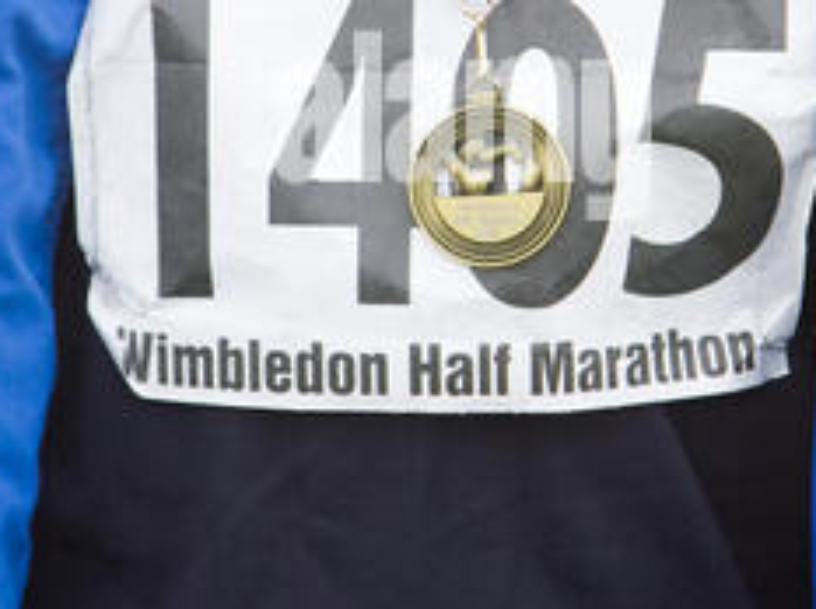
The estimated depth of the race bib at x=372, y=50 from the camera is 21 in.
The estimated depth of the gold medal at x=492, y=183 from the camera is 21 in.
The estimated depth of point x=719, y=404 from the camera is 21 in.
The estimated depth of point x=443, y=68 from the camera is 21 in.
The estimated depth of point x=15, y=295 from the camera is 21 in.
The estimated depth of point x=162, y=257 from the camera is 21 in.
